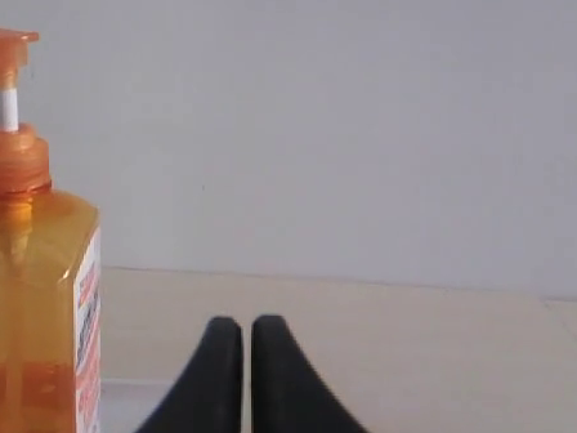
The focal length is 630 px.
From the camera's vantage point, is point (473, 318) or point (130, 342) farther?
point (473, 318)

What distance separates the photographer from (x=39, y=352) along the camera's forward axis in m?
0.29

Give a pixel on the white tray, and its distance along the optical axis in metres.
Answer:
(133, 404), 0.484 metres

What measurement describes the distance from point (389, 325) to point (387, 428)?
0.524 ft

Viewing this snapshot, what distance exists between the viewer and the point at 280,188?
2.218 feet

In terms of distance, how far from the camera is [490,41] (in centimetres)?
62.5

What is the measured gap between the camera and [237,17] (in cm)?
60.0

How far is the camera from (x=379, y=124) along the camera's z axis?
65.3 centimetres

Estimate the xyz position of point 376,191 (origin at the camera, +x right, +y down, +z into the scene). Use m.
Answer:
(0.094, -0.027, 0.683)

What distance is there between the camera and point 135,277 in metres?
0.68

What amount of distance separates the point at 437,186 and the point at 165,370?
34.2 cm

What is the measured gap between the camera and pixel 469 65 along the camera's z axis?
2.077 feet

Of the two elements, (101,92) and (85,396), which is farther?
(101,92)

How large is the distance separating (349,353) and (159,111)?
300 mm

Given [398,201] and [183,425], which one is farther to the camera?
[398,201]

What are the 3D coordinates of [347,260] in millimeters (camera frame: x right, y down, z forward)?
(65, 49, 715)

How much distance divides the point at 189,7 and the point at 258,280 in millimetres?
299

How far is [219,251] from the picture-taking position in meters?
0.70
